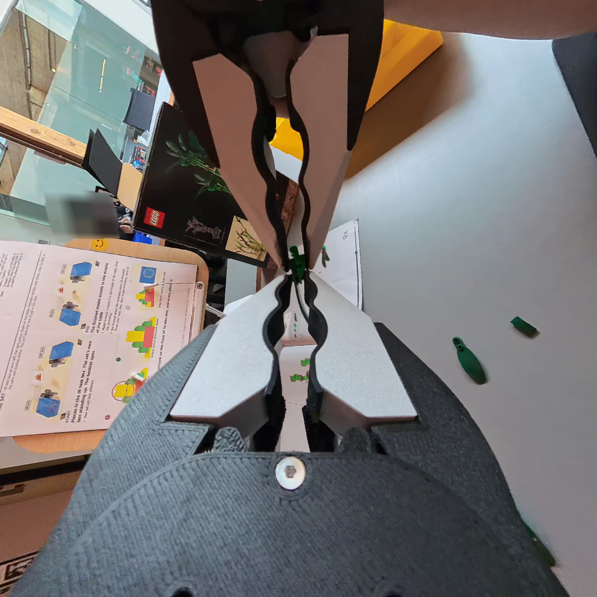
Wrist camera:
Relative to the camera, is the surface at x=137, y=98 nearer than the surface at x=179, y=437? Nope
Depth to the surface at x=60, y=341, please. Round it. Answer in a sentence. The surface at x=60, y=341 is at a depth of 38 centimeters.
For this image, determine the depth of the surface at x=501, y=104. Round it. Answer in a sentence. The surface at x=501, y=104 appears at a camera distance of 27 centimeters.
What is the distance between the camera and the surface at x=537, y=393? Round it. Answer in a sentence. The camera depth at the surface at x=537, y=393 is 21 centimeters.
Distance from camera: which is greater, the surface at x=534, y=51 or the surface at x=25, y=401? Answer in a sentence. Comparing the surface at x=534, y=51 with the surface at x=25, y=401, the object at greater depth is the surface at x=25, y=401.
How far is the surface at x=25, y=401 away from the surface at x=537, y=393? Round it. Answer in a sentence. The real-world distance between the surface at x=25, y=401 and the surface at x=537, y=393 is approximately 61 centimeters.
